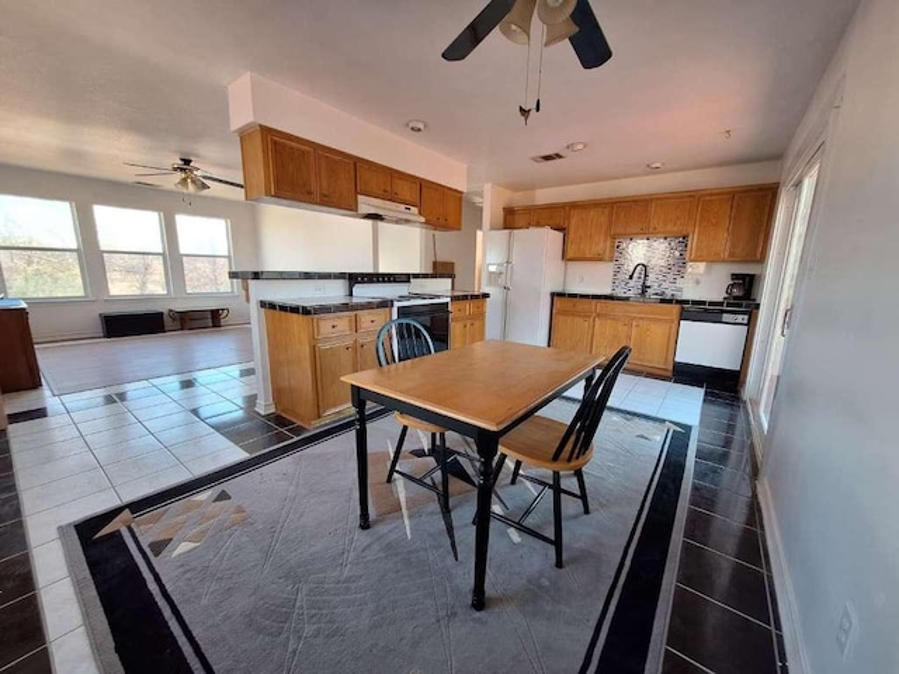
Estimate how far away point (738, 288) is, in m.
4.09
